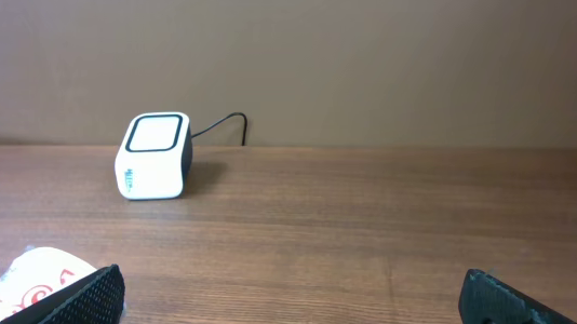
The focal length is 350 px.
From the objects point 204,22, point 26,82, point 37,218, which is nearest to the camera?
point 37,218

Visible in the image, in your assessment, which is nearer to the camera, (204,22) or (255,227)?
(255,227)

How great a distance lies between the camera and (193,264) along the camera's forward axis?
37.3 centimetres

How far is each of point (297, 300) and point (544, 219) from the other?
0.325m

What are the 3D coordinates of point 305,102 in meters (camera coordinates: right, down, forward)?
(0.029, -0.102, 0.597)

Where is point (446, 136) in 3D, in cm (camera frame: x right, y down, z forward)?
(27.4, -4.4, 60.1)

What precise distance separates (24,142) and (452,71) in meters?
0.801

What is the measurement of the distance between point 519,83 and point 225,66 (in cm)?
47.5

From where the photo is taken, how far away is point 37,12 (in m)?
0.570

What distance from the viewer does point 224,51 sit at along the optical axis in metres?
0.570

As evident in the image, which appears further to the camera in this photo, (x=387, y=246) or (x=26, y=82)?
(x=26, y=82)

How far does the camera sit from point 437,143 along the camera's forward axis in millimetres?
609

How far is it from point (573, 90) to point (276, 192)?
498mm

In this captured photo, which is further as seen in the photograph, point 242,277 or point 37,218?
point 37,218

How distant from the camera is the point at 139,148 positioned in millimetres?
484

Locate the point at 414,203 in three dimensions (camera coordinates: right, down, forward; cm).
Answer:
(16.6, 5.5, 46.1)

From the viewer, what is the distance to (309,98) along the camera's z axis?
59.3 centimetres

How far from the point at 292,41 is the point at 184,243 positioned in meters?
0.345

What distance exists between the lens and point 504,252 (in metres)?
0.374

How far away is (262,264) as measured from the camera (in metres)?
0.370

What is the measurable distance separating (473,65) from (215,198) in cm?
44.4

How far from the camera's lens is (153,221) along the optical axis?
0.441 m

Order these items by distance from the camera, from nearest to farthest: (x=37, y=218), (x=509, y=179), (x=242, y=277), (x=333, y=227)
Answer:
(x=242, y=277), (x=333, y=227), (x=37, y=218), (x=509, y=179)
